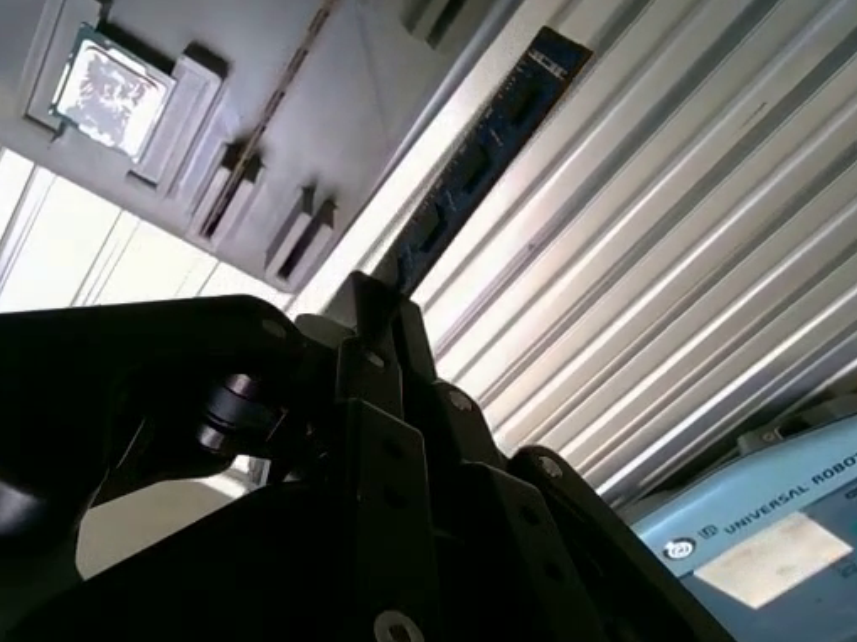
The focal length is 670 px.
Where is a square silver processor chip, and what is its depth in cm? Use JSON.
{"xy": [110, 95], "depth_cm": 24.7}
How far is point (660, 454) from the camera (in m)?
0.371
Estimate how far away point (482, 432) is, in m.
0.119
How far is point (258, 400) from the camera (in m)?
0.106
